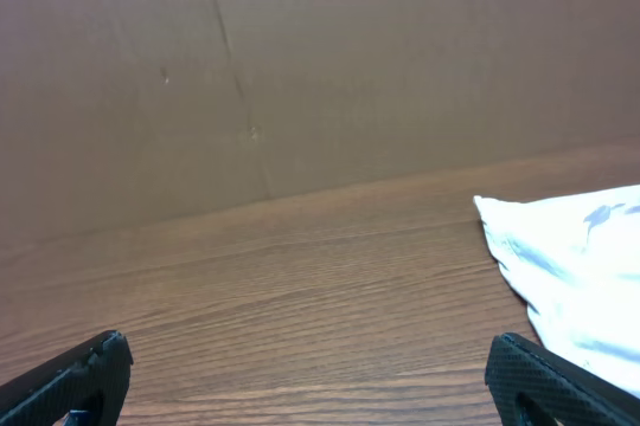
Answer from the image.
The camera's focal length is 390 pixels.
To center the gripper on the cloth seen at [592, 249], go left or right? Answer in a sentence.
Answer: Relative to the gripper, the cloth is on the right.
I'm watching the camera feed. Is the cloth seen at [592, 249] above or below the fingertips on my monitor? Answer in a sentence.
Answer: In the picture, the cloth seen at [592, 249] is above the fingertips.
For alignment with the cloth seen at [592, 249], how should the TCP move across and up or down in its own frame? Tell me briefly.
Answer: Move the gripper 26.4 centimeters right and 10.9 centimeters down.
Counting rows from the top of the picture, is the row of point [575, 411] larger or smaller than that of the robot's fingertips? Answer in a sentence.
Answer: The row number is larger for point [575, 411].
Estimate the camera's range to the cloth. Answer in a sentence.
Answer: From the viewpoint of this photo, the cloth is 35.7 centimeters away.
